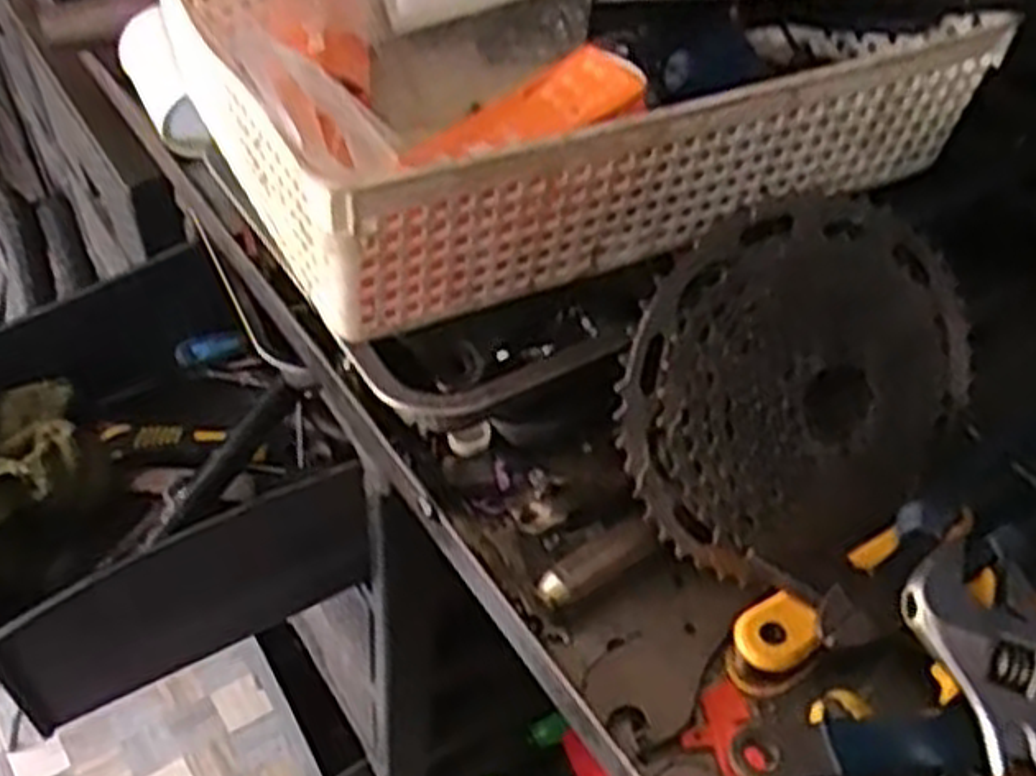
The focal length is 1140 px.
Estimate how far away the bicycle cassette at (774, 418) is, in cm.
51.5
